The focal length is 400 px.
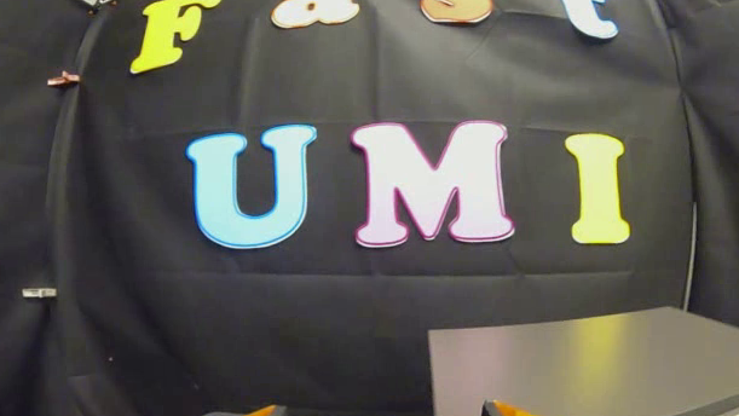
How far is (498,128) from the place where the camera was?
32.79 inches

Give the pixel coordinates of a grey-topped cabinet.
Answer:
(607,363)

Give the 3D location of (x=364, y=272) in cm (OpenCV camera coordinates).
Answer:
(-1.1, 15.4, 81.7)

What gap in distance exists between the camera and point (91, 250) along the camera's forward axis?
2.874 ft

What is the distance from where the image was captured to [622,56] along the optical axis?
84.3 cm

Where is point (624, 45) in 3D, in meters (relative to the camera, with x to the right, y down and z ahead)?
(0.690, -0.544, 0.845)

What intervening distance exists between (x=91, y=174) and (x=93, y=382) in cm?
64.9

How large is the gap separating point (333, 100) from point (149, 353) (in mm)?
837

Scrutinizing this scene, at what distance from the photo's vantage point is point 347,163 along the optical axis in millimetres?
846

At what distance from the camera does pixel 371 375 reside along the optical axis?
785 mm

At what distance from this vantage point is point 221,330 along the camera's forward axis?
81.5 centimetres

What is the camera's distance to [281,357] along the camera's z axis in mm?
802

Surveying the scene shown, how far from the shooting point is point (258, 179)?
859mm

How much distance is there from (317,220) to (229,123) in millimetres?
346

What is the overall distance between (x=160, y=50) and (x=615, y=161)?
1.247 m
